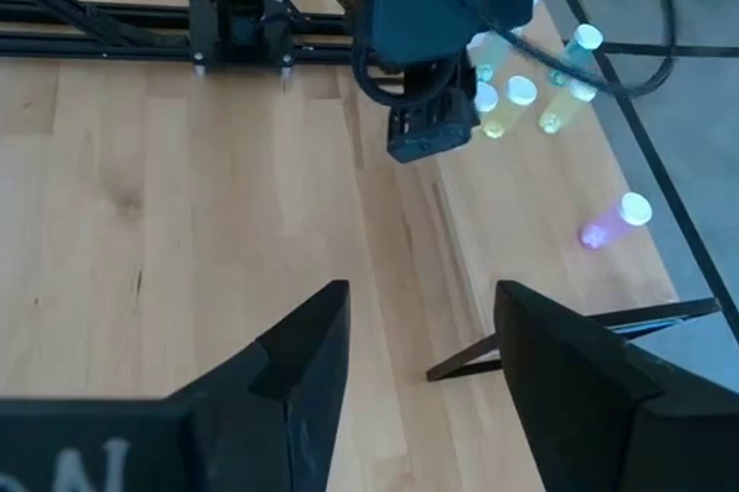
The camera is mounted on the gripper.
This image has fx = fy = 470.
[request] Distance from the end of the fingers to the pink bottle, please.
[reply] 32.9 cm
